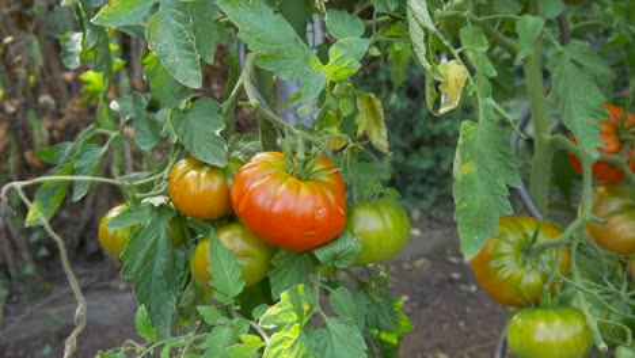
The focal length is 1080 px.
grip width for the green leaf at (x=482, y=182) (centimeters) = 4.8
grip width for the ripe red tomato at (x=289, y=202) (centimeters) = 8.8
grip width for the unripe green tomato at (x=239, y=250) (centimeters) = 6.5
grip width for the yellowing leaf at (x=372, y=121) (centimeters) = 2.3
